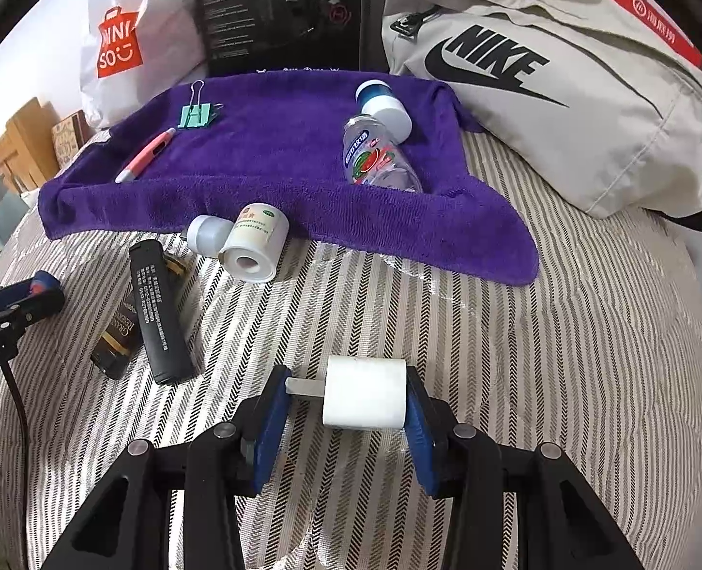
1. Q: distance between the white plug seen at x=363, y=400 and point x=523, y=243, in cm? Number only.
12.0
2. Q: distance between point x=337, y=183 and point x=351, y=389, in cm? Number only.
9.3
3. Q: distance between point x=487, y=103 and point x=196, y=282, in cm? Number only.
26.4
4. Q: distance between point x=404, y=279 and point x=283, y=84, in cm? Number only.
25.7
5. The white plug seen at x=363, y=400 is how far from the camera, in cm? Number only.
9.4
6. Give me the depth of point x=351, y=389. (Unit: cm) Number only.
9.6
